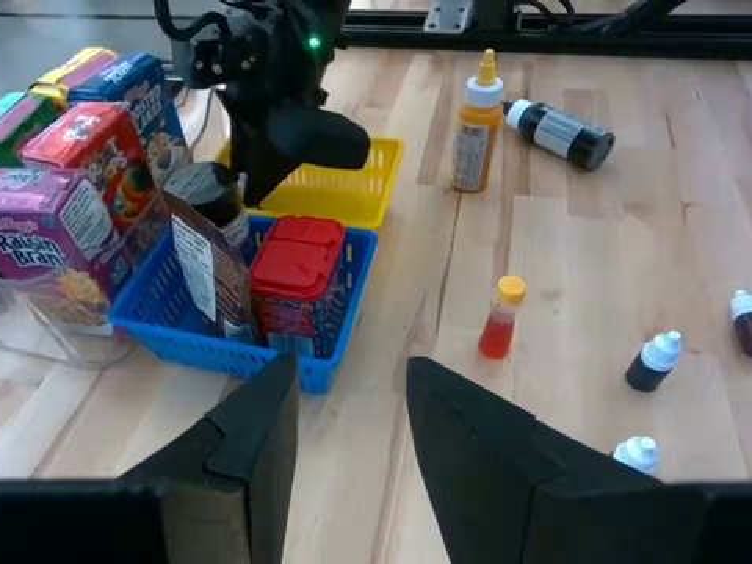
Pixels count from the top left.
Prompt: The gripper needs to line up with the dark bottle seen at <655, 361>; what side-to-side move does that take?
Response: right 19.3 cm

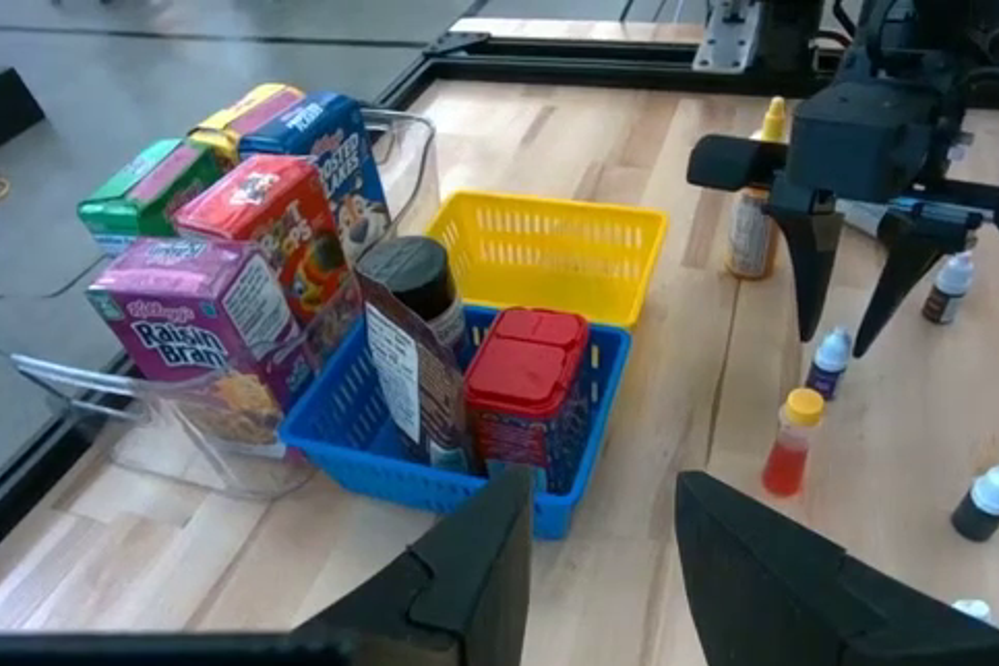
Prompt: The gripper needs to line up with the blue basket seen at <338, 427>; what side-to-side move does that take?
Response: left 12.0 cm

